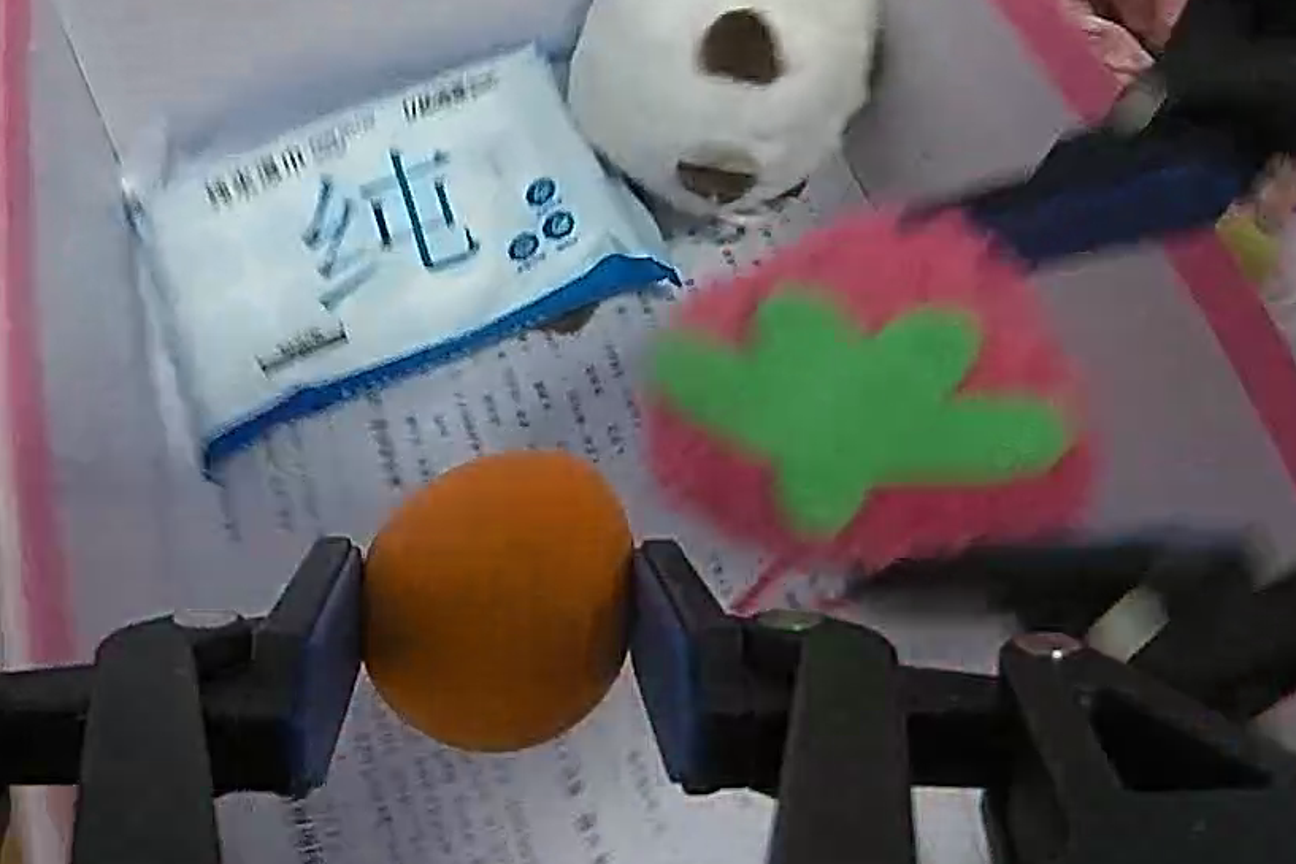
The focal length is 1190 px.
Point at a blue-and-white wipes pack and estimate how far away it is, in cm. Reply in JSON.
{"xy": [440, 221], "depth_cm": 29.3}
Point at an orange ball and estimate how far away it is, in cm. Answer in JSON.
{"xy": [500, 571], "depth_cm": 14.8}
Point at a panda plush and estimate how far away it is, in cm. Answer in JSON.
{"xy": [720, 70], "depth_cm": 24.9}
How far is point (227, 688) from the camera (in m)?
0.109
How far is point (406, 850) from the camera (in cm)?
22.9
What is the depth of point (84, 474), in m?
0.198
